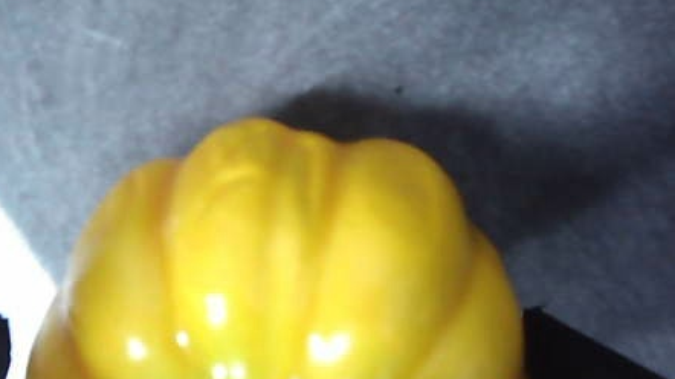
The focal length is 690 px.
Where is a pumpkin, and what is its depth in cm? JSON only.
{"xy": [283, 340], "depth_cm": 8.9}
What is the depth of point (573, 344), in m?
0.105
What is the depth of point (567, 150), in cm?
12.5
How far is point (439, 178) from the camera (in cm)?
10.4
